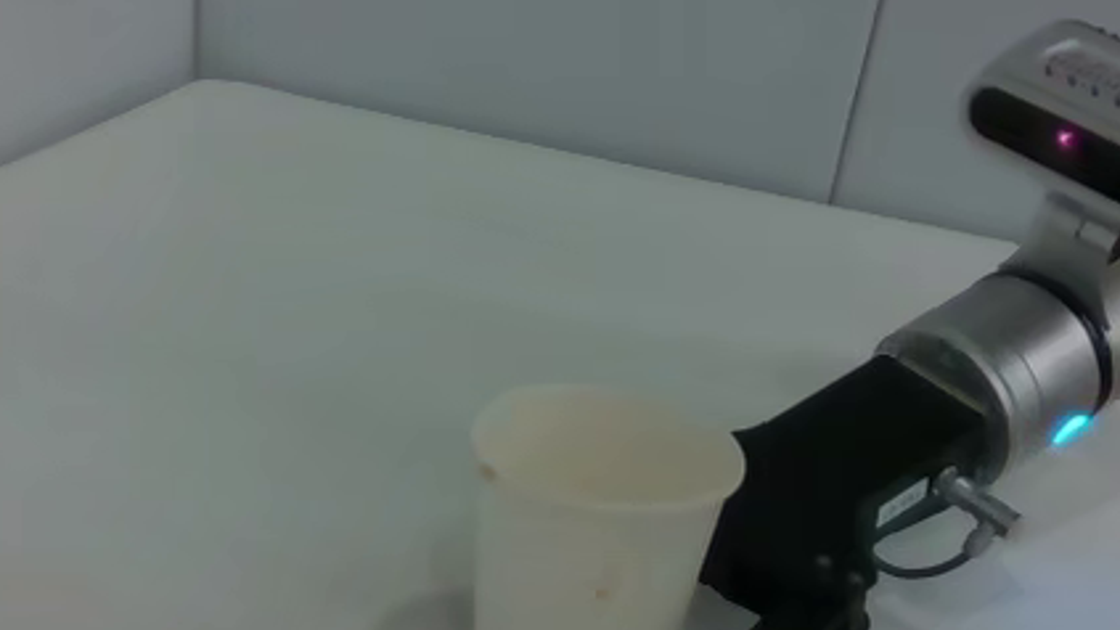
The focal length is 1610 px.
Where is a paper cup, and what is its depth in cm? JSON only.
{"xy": [594, 565], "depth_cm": 39.9}
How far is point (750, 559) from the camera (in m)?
0.459
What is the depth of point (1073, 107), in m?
0.462
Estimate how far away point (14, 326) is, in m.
0.639
